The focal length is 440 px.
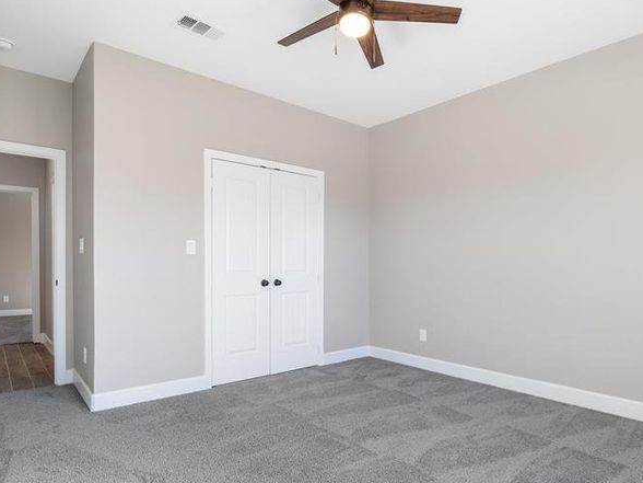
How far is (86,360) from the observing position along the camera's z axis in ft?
11.7

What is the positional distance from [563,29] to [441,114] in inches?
60.2

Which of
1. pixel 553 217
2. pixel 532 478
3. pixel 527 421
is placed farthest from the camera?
pixel 553 217

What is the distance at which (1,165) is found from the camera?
533cm

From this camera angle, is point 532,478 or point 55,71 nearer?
point 532,478

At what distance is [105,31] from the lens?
129 inches

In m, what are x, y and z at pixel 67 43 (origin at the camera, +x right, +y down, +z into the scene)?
(-1.94, -1.51, 3.44)

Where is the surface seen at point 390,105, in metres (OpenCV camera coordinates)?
(0.74, -1.43, 4.74)

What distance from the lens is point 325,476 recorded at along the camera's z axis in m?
2.32

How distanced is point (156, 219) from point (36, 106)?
61.4 inches

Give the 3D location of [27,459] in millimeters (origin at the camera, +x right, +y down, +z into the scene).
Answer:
(-1704, 1268, 2512)

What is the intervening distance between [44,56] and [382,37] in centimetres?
273

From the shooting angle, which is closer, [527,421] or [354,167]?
[527,421]

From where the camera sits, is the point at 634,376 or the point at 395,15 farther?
the point at 634,376

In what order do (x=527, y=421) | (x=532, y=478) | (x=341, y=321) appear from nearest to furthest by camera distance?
1. (x=532, y=478)
2. (x=527, y=421)
3. (x=341, y=321)

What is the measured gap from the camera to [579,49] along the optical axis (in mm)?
3479

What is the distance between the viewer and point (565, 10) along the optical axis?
117 inches

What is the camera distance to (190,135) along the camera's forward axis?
3957 mm

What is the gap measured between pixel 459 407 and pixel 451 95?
2.95 metres

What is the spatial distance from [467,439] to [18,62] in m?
4.59

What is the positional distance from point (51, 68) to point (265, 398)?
3384mm

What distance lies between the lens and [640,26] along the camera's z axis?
3147 millimetres

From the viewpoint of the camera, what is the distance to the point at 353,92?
14.5 ft
